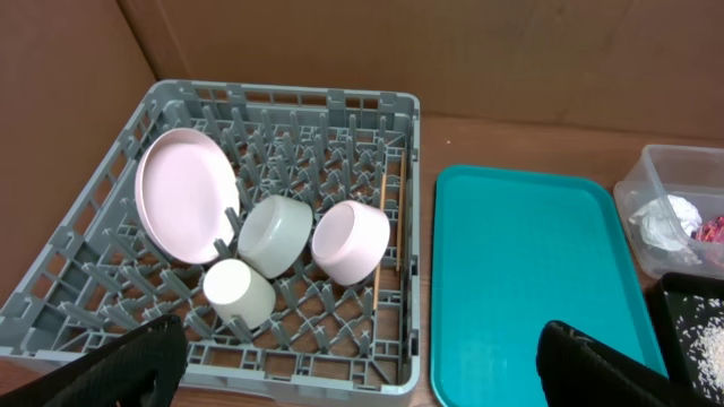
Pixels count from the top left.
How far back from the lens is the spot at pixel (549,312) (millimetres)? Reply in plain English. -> About 527 mm.
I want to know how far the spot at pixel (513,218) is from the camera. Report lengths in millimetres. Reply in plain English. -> Roughly 622 mm.
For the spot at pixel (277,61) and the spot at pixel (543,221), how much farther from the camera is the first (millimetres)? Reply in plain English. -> That's about 113 mm.
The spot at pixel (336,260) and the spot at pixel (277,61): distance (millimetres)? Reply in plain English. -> I'd say 467 mm.
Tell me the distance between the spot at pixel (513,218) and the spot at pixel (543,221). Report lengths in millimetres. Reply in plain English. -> Straight line: 51 mm.
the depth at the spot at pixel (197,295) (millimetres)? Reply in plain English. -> 528 mm.
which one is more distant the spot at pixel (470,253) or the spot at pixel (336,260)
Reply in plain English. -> the spot at pixel (470,253)
